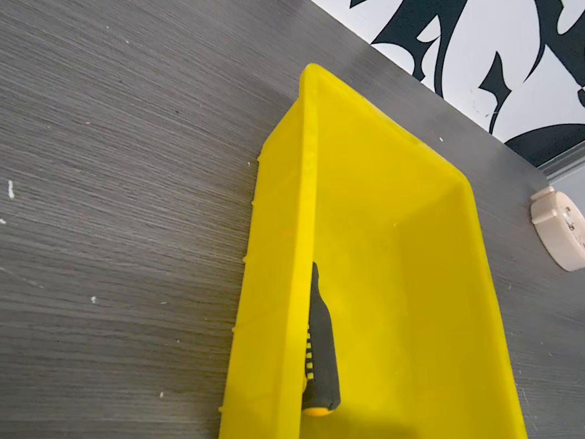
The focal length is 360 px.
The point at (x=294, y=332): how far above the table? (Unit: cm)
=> 7.5 centimetres.
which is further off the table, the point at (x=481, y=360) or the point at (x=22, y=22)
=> The point at (x=481, y=360).
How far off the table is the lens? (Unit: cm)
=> 19.1 centimetres.
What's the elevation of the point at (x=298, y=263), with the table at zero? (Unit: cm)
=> 7.7 centimetres.
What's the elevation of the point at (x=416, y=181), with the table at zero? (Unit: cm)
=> 5.7 centimetres.
